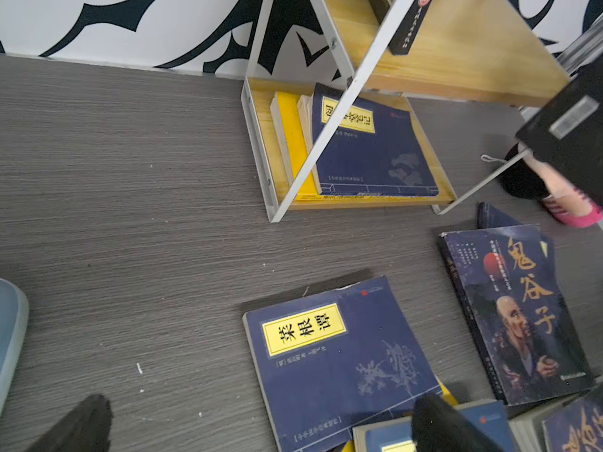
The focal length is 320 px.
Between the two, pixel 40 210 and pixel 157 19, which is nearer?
pixel 40 210

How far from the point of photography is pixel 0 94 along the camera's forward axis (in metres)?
0.325

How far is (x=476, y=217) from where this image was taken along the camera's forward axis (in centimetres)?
56.6

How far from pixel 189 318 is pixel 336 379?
15.9 centimetres

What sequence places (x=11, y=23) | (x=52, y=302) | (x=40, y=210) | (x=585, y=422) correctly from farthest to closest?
(x=585, y=422)
(x=11, y=23)
(x=40, y=210)
(x=52, y=302)

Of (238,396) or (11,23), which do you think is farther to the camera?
(11,23)

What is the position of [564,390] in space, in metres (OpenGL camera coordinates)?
(0.319, -0.191, -0.432)

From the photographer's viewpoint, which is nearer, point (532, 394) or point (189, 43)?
point (532, 394)

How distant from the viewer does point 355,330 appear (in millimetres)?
357

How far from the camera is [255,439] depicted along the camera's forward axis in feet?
0.932

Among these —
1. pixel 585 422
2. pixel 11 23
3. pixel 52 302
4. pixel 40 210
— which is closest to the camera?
pixel 52 302

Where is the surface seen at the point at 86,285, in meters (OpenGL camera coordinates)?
(-0.206, -0.053, -0.278)

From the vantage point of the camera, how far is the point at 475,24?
356mm

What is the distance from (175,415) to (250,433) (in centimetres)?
7.1

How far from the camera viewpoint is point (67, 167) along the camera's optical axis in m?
0.321

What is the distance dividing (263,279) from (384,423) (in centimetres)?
17.5

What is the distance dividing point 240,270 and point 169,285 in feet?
0.259

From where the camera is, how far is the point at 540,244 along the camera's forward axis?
51.2 centimetres

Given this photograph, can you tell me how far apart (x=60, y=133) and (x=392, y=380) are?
1.477 ft

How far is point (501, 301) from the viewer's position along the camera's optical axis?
18.19 inches

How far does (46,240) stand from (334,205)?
319mm

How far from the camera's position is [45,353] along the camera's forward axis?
0.242 meters

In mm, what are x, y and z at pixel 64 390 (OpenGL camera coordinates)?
(-198, -128, -237)
